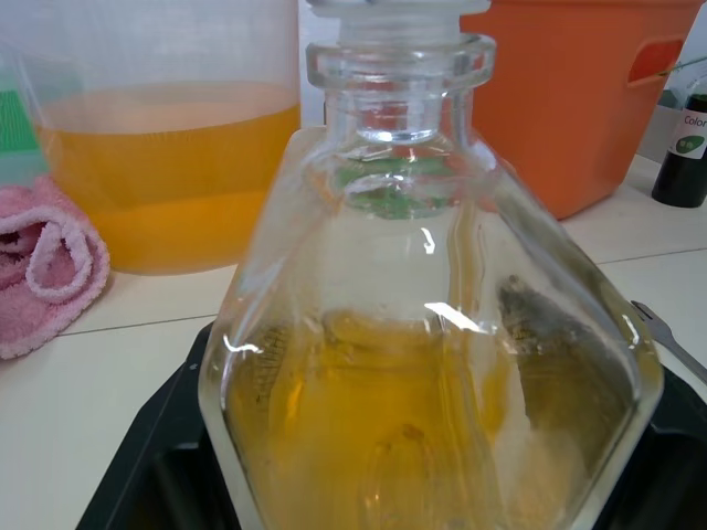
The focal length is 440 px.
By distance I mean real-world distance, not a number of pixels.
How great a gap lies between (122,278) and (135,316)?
0.041m

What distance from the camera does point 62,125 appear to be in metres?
0.219

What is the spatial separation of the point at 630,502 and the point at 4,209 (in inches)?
12.04

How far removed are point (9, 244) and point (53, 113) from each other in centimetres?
8.3

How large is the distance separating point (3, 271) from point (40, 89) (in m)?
0.102

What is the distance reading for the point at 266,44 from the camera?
24.7 cm

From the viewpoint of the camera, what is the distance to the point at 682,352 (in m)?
0.211

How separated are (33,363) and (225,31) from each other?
0.618ft

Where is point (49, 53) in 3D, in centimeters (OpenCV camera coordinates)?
(-14.1, -9.8, 19.9)

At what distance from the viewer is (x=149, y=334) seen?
0.222m

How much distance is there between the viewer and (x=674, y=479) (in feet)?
0.180

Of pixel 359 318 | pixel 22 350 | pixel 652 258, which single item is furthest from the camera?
pixel 652 258

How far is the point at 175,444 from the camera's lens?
55 millimetres

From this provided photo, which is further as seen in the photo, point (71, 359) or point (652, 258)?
point (652, 258)

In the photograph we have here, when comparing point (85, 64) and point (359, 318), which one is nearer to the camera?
point (359, 318)

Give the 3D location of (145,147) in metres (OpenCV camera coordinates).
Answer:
(-0.109, -0.061, 0.225)

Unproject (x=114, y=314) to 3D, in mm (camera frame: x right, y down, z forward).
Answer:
(-130, 27, 233)

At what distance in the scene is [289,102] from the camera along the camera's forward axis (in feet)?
0.901

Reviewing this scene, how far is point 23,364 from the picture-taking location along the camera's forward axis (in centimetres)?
20.0

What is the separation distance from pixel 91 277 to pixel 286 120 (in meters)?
0.146

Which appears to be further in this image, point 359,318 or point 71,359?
point 71,359

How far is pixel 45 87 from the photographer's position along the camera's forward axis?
0.679 feet

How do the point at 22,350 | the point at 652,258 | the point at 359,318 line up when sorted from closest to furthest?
1. the point at 359,318
2. the point at 22,350
3. the point at 652,258
